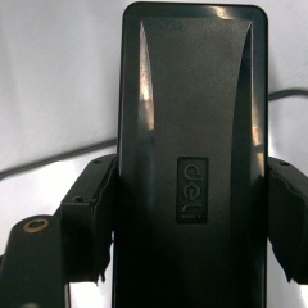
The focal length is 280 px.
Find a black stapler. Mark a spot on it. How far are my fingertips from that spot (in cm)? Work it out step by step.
Where the fingertips would meet: at (180, 175), depth ≈ 11.2 cm
Black stapler: at (192, 159), depth ≈ 7.8 cm
Forward = object depth - fingertip depth = 7.8 - 11.2 = -3.4 cm
Right of the fingertips ≈ 0.1 cm
Down from the fingertips ≈ -0.7 cm
Total distance = sqrt(forward^2 + right^2 + down^2) = sqrt((-3.4)^2 + 0.1^2 + (-0.7)^2) = 3.5 cm
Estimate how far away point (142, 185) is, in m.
0.077
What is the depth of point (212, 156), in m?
0.078
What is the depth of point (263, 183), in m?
0.078
